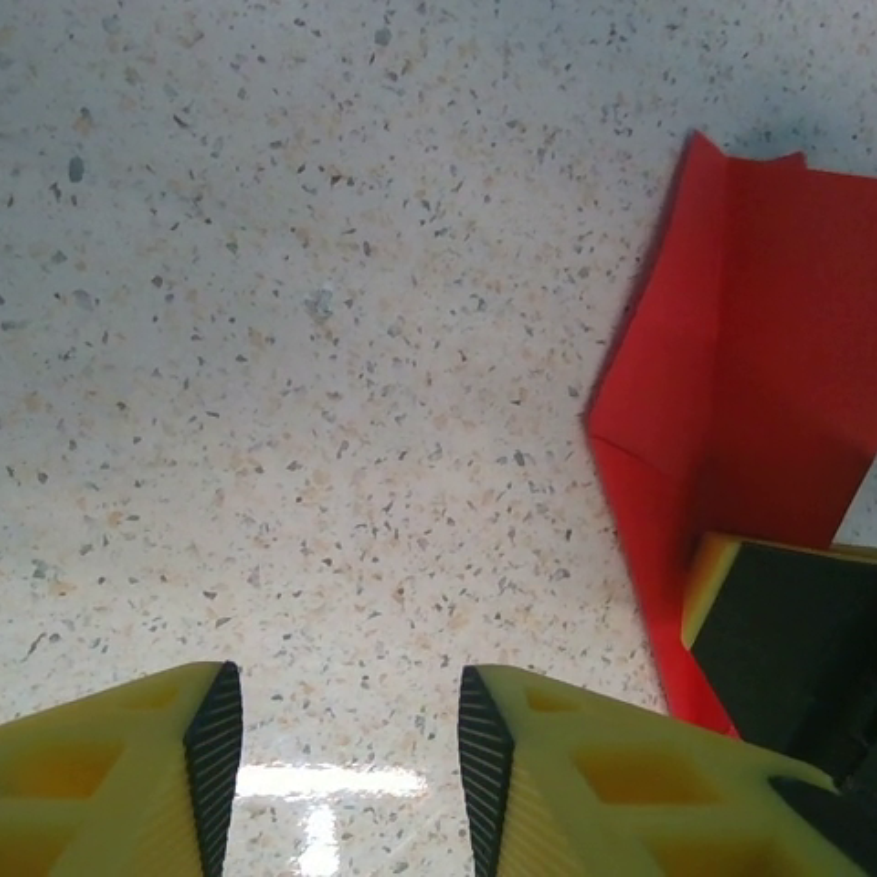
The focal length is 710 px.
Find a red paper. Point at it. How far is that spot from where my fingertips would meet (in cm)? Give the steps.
Where the fingertips would meet: at (349, 698), depth ≈ 9.3 cm
Red paper: at (768, 360), depth ≈ 21.6 cm
Forward = object depth - fingertip depth = 21.6 - 9.3 = 12.3 cm
Right of the fingertips ≈ 13.0 cm
Down from the fingertips ≈ -5.8 cm
Straight-line distance = sqrt(forward^2 + right^2 + down^2) = sqrt(12.3^2 + 13.0^2 + (-5.8)^2) = 18.8 cm
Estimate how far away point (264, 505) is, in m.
0.178
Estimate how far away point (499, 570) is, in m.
0.204
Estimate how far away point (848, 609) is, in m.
0.162
